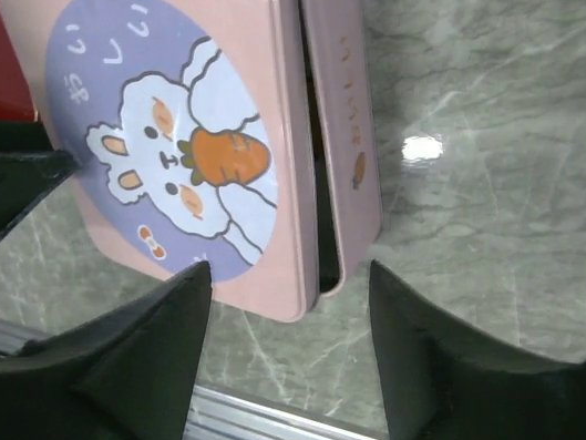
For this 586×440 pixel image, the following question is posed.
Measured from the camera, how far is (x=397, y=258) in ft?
0.88

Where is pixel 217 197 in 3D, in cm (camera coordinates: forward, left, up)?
(22.3, 3.8, 1.1)

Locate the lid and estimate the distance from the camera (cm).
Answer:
(162,122), 21.9 cm

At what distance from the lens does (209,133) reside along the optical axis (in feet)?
0.68

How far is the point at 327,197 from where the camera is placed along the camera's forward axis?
8.12 inches

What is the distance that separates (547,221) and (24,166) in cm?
28.0

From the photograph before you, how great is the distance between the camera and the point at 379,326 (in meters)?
0.12

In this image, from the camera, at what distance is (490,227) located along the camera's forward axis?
231mm

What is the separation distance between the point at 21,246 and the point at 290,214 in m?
0.43

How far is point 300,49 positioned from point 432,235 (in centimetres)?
13.3

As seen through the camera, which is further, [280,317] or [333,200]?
[280,317]

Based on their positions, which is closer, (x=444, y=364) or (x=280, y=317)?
(x=444, y=364)

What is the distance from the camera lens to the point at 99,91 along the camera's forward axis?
23.0cm

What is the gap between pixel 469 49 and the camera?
0.20 m

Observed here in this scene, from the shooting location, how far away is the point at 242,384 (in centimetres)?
41.4

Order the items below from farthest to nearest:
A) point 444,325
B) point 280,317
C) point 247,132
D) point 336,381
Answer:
1. point 336,381
2. point 280,317
3. point 247,132
4. point 444,325

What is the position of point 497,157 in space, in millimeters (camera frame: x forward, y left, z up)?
(214, -102, 31)

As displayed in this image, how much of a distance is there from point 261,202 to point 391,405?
0.398 ft
